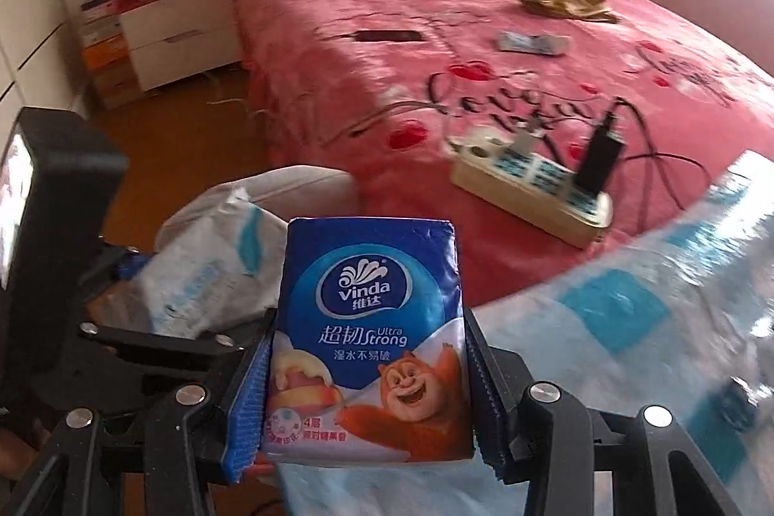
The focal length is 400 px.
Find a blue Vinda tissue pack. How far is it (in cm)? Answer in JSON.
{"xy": [370, 326], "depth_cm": 9.6}
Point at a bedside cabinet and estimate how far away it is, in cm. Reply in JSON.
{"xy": [177, 30], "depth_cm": 139.0}
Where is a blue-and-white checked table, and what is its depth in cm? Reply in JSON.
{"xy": [594, 371], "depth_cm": 16.5}
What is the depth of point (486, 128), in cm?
48.5
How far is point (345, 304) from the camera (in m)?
0.099
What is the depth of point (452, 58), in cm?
67.0
